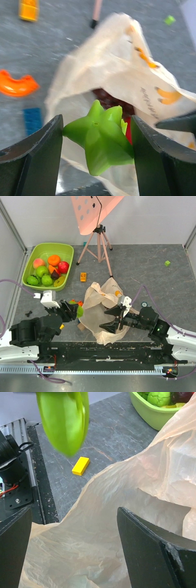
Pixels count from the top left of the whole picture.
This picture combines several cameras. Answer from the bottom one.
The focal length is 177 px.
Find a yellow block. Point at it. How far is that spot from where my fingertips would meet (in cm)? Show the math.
Where the fingertips would meet: at (74, 510), depth ~ 14.9 cm
Yellow block: at (81, 466), depth ~ 43.6 cm
Forward = object depth - fingertip depth = 43.6 - 14.9 = 28.7 cm
Right of the fingertips ~ 1.4 cm
Down from the fingertips ~ -7.8 cm
Distance = sqrt(forward**2 + right**2 + down**2) = sqrt(28.7**2 + 1.4**2 + (-7.8)**2) = 29.8 cm
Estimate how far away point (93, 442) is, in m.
0.497
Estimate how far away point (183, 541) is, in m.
0.076
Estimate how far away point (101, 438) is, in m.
0.499
